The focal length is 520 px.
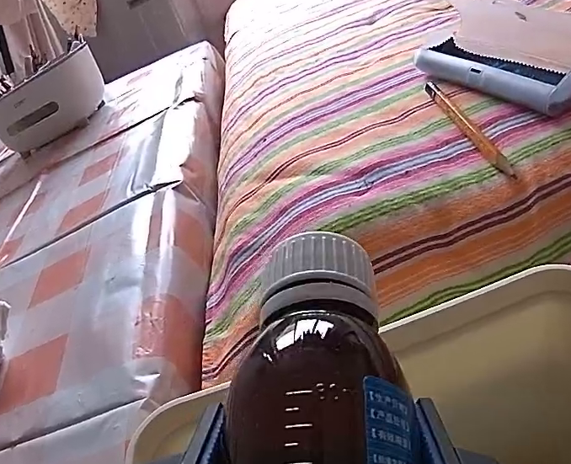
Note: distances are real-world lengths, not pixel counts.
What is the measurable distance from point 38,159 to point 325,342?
2.566ft

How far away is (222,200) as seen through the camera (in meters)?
0.43

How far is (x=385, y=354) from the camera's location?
0.11 meters

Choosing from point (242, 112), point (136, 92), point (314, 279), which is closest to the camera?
point (314, 279)

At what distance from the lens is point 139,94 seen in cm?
81.9

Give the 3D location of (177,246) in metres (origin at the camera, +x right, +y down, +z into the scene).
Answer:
(-0.079, 0.010, 0.371)

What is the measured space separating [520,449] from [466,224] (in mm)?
125

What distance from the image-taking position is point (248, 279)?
1.041ft

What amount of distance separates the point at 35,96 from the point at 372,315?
2.653ft

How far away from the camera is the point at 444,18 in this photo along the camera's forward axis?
54.6 centimetres

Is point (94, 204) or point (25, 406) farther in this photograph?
point (94, 204)

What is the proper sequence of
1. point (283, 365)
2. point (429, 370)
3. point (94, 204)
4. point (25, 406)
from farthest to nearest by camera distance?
1. point (94, 204)
2. point (25, 406)
3. point (429, 370)
4. point (283, 365)

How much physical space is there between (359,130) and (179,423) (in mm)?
253

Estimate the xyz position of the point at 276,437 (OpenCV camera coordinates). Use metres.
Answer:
(-0.002, 0.038, 0.092)

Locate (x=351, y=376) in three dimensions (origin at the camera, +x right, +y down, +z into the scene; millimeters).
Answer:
(13, 29, 100)

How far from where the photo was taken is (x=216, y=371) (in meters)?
0.29

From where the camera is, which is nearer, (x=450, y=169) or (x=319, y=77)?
(x=450, y=169)

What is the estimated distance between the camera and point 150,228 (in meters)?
0.40

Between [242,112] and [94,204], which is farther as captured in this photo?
[242,112]

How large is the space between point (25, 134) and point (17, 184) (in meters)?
0.15

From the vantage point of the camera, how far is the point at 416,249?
0.888ft

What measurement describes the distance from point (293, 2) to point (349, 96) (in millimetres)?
693

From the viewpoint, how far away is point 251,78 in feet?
2.12
